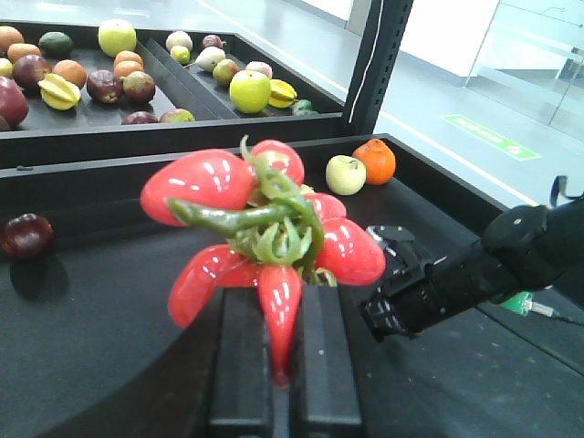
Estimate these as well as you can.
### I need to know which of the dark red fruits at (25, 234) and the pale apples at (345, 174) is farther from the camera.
the pale apples

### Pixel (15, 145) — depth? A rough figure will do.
73cm

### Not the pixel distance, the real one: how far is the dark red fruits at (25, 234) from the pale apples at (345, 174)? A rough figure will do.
54cm

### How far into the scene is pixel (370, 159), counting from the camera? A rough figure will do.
92cm

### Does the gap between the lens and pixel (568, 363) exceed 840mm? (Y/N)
N

